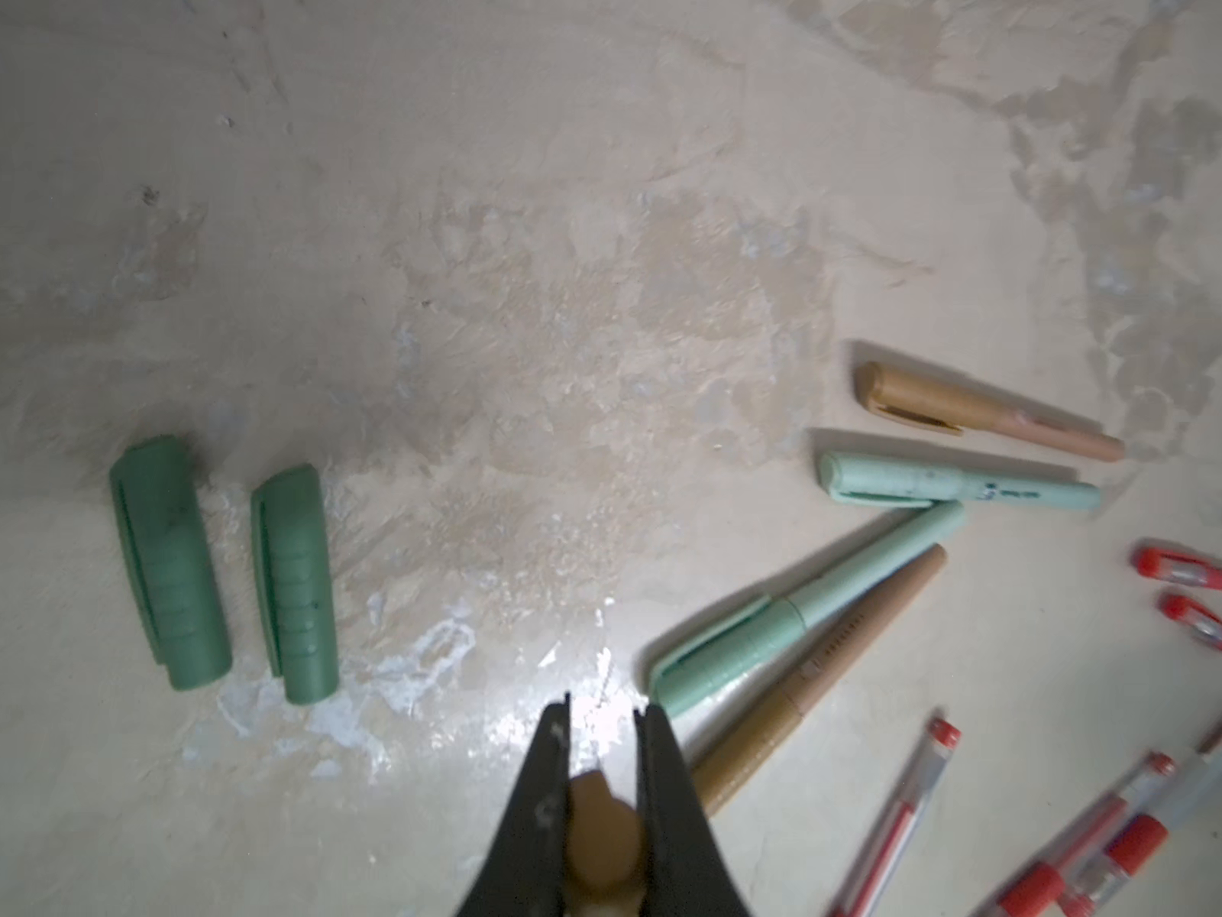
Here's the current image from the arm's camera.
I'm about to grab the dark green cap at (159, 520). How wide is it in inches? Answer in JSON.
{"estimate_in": 0.7}
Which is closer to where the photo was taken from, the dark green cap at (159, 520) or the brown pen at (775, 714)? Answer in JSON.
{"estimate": "dark green cap"}
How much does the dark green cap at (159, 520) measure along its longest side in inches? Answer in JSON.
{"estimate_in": 2.2}
